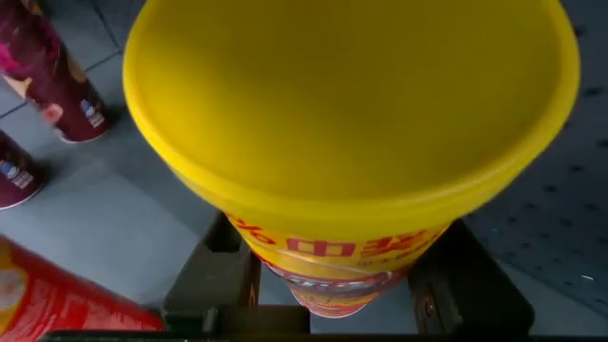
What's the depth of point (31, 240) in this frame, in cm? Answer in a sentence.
In this image, the depth of point (31, 240) is roughly 31.2 cm.

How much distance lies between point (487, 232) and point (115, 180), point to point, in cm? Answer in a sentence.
Point (487, 232) and point (115, 180) sit about 39.4 cm from each other.

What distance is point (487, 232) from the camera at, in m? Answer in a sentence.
The camera is separated from point (487, 232) by 0.296 m.

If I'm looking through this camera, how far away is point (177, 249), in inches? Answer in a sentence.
In camera coordinates, point (177, 249) has a depth of 12.0 in.

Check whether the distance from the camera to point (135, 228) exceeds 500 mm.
Nope.

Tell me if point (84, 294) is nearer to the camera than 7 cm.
Nope.

